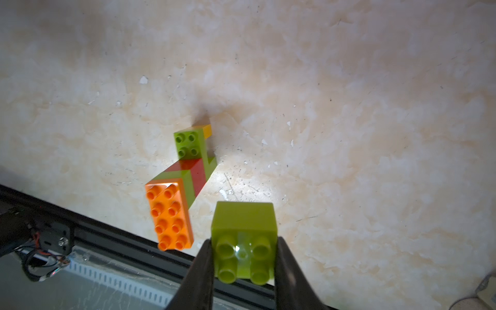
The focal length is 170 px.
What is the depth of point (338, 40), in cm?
22.2
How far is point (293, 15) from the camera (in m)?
0.221
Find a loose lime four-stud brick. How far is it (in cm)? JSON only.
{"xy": [243, 236], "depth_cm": 8.3}
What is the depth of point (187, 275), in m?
0.068
